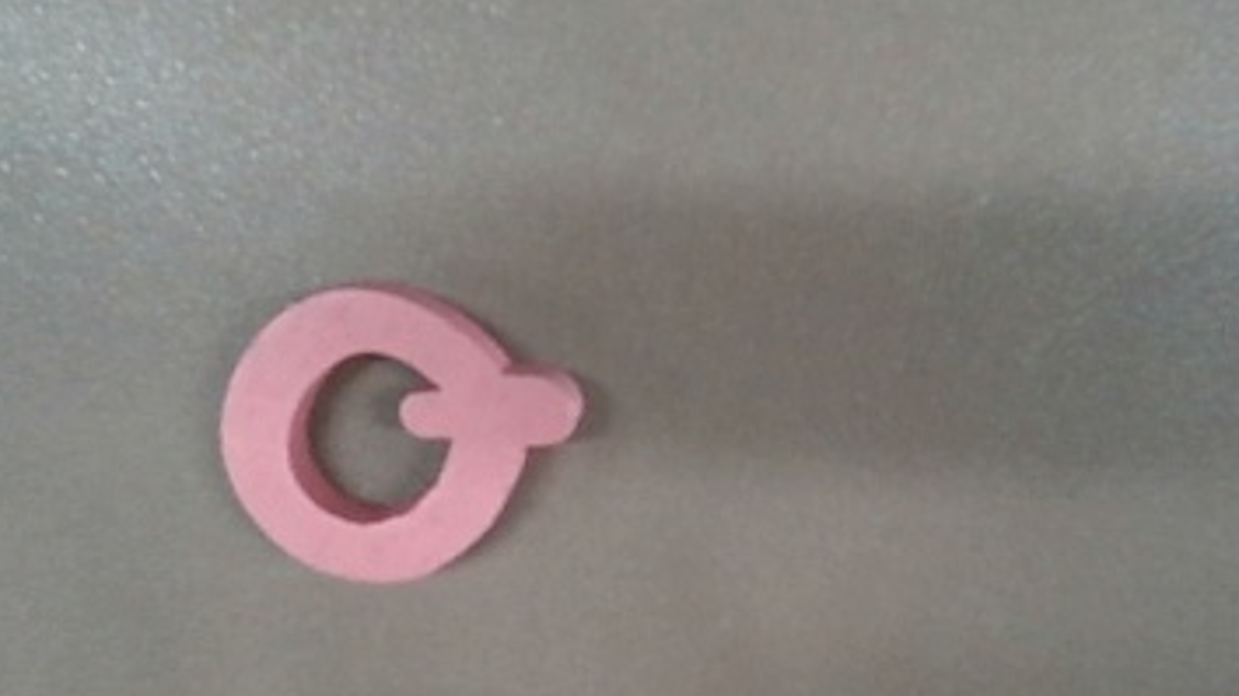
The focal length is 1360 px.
(1) how wide would u say the pink Q-shaped letter is
A) 5.6 in
B) 2.6 in
C) 1.3 in
Solution: C
